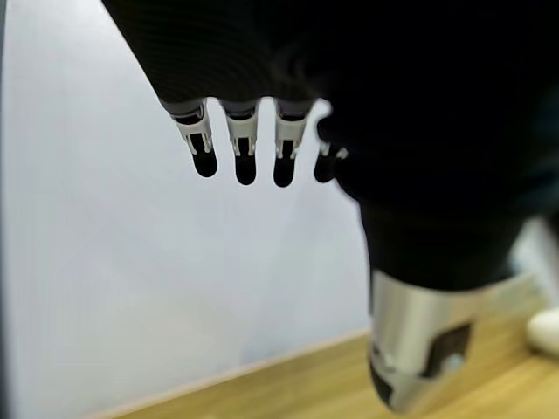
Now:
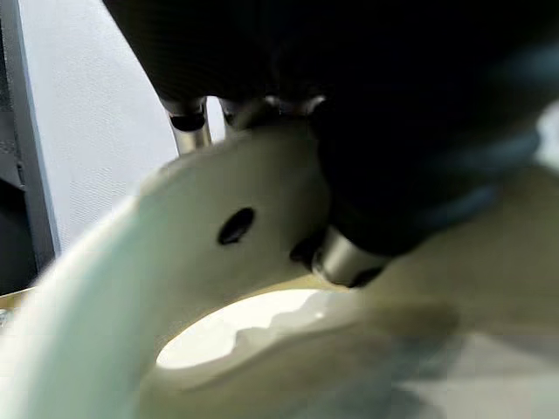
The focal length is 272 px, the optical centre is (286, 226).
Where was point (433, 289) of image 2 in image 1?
out of view
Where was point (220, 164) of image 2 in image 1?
out of view
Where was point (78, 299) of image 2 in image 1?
out of view
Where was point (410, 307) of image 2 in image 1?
out of view
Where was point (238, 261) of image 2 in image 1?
out of view
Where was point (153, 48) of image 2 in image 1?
on the gripper
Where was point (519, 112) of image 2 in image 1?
on the gripper
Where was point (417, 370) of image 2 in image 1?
out of view
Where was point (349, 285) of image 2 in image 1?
on the gripper
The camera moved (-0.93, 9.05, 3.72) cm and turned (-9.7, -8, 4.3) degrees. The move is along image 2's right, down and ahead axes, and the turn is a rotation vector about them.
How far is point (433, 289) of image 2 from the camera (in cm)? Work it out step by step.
Match in image 1: out of view, so can't triangulate
Depth by eye ≈ 12.2 cm
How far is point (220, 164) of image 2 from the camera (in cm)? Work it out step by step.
Match in image 1: out of view, so can't triangulate
Depth by eye ≈ 8.5 cm
